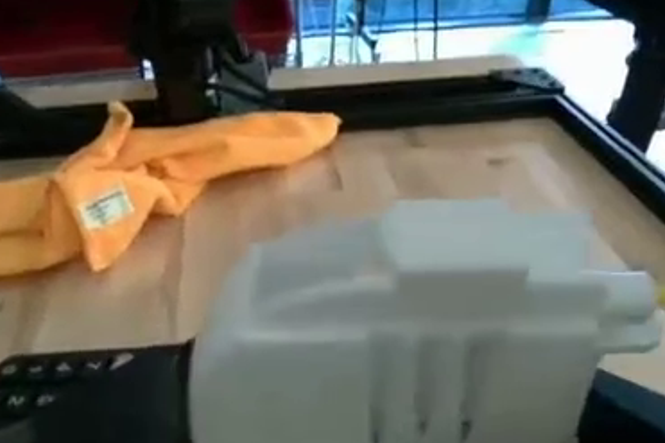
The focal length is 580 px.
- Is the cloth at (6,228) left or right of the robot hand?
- Left.
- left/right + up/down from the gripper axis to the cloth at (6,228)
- 23.7 centimetres left, 6.3 centimetres down.
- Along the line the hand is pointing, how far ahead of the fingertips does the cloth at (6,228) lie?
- 31.6 centimetres.
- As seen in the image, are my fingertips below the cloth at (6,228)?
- Yes.
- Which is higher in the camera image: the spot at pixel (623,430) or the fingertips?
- The fingertips.
